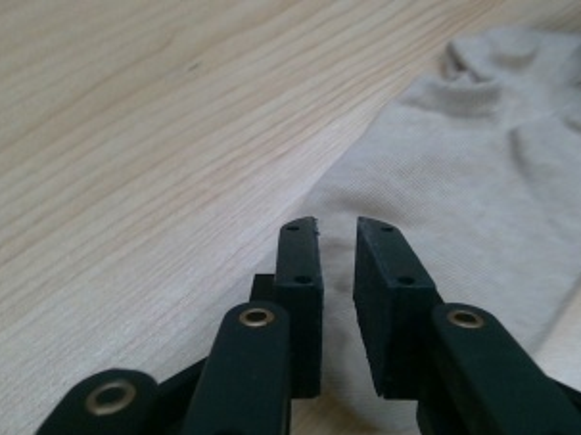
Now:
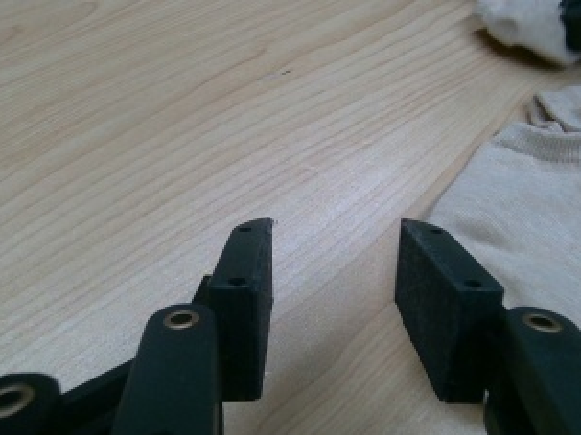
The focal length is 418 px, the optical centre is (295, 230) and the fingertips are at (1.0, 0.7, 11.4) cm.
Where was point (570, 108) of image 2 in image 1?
[486, 54]
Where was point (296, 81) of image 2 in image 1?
[205, 78]
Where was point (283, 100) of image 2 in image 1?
[188, 103]
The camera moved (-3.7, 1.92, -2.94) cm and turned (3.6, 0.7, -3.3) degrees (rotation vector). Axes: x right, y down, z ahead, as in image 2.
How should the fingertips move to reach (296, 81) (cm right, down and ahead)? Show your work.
In image 1: (205, 78)
Lens distortion: small
Without the rotation = (205, 78) rotated by (-3.6, -0.7, 3.3) degrees = (210, 102)
Shift in x = 210 − 296 = -86 px
Pixels from centre = 210 − 295 = -85 px
Depth = (focal length × move right − pixels from centre × move ahead) / shift = (418 × (-3.7) − (-85) × (-2.94)) / (-86) = (-1546.6 − 249.9) / (-86) = -1796.5 / (-86) = 20.9 cm
Right of the camera = (x − centre x) × depth / focal length = (296 − 295) × 20.9 / 418 = 0.0 cm
Down from the camera = (y − centre y) × depth / focal length = (81 − 230) × 20.9 / 418 = -7.5 cm
From the fingertips = (right, down, depth) − fingertips = (0.0, -7.5, 20.9) − (1.0, 0.7, 11.4) = (-1.0, -8.2, 9.5) cm
Between the fingers? no
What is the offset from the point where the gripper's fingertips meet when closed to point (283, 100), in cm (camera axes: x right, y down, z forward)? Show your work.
In image 1: (188, 103)
Lens distortion: small
Without the rotation = (188, 103) rotated by (-3.6, -0.7, 3.3) degrees = (191, 125)
Shift in x = 191 − 283 = -92 px
Pixels from centre = 191 − 295 = -104 px
Depth = (focal length × move right − pixels from centre × move ahead) / shift = (418 × (-3.7) − (-104) × (-2.94)) / (-92) = (-1546.6 − 305.76) / (-92) = -1852.36 / (-92) = 20.1 cm
Right of the camera = (x − centre x) × depth / focal length = (283 − 295) × 20.1 / 418 = -0.6 cm
Down from the camera = (y − centre y) × depth / focal length = (100 − 230) × 20.1 / 418 = -6.3 cm
From the fingertips = (right, down, depth) − fingertips = (-0.6, -6.3, 20.1) − (1.0, 0.7, 11.4) = (-1.6, -7.0, 8.7) cm
Between the fingers? no
